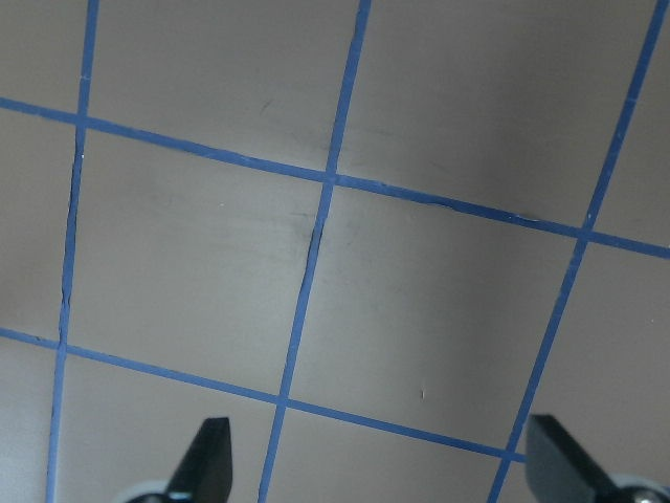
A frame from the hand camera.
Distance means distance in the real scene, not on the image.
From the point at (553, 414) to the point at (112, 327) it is 18.2 inches.
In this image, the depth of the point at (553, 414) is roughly 19.3 inches.
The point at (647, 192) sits 17.1 inches from the camera.
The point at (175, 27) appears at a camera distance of 17.1 inches.
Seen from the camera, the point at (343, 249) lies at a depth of 18.4 inches.
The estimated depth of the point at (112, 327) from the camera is 19.9 inches.
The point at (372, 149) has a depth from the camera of 17.5 inches.
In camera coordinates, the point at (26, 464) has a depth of 21.8 inches.
